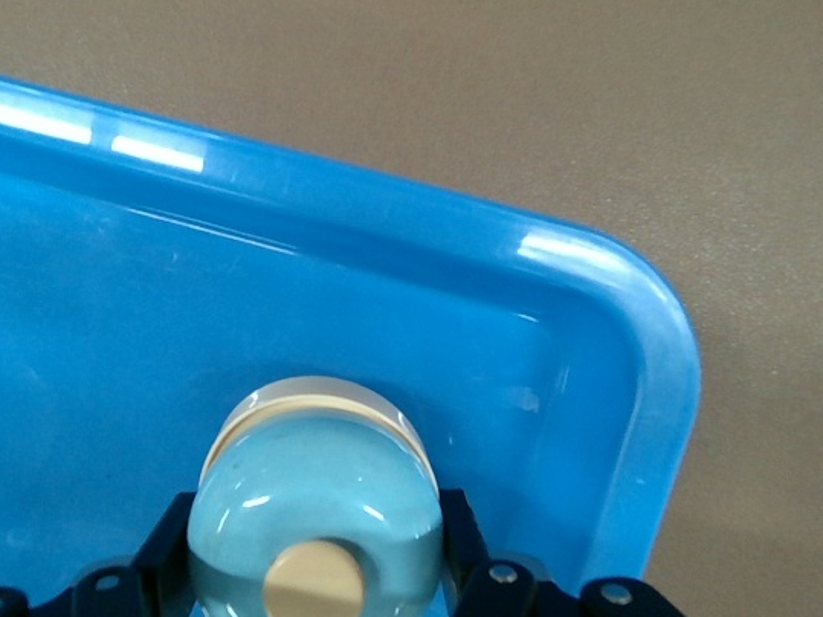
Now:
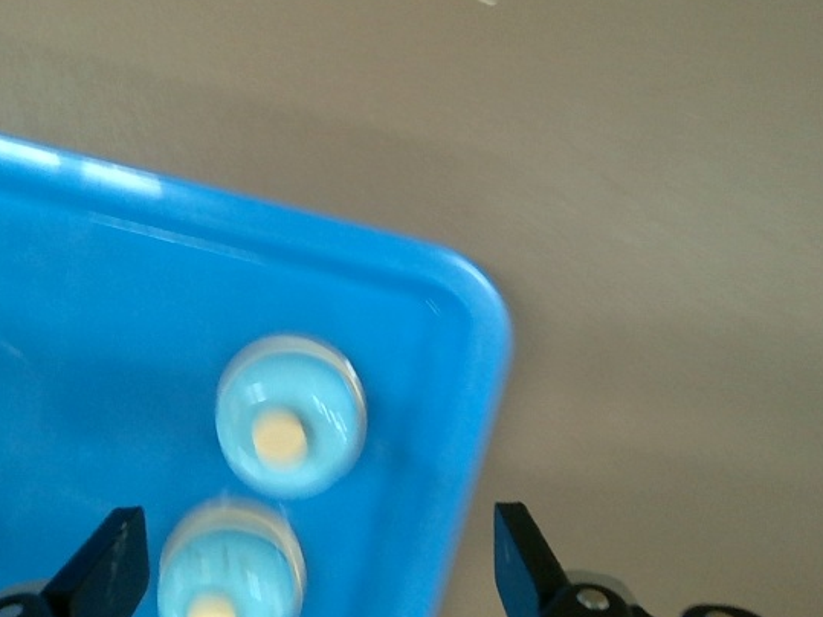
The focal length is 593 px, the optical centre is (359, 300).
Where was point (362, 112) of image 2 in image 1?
[446, 23]
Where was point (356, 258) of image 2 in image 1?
[444, 248]
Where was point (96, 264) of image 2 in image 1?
[37, 259]
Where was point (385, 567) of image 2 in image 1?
out of view
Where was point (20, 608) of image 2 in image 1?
on the gripper
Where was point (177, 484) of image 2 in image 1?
hidden
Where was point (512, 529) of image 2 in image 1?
on the gripper
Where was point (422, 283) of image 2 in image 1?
[553, 293]
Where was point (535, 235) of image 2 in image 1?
[724, 221]
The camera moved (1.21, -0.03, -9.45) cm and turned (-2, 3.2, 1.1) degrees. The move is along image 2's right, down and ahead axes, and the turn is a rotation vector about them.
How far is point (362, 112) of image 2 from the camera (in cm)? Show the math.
In image 1: (446, 23)
Lens distortion: small
Without the rotation = (446, 23) rotated by (2, -3.2, -1.1) degrees = (408, -2)
Parallax in y = -2 − 112 = -114 px
Pixels from centre = -2 − 300 = -302 px
Depth = (focal length × move down − pixels from centre × move ahead) ÷ parallax = (593 × (-0.03) − (-302) × (-9.45)) ÷ (-114) = (-17.79 − 2853.9) ÷ (-114) = -2871.69 ÷ (-114) = 25.2 cm
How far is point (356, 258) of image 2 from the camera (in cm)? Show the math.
In image 1: (444, 248)
Lens distortion: small
Without the rotation = (444, 248) rotated by (2, -3.2, -1.1) degrees = (409, 226)
Parallax in x = 409 − 356 = 53 px
Pixels from centre = 409 − 359 = 50 px
Depth = (focal length × move right − pixels from centre × move ahead) ÷ parallax = (593 × 1.21 − 50 × (-9.45)) ÷ 53 = (717.53 − (-472.5)) ÷ 53 = 1190.03 ÷ 53 = 22.5 cm
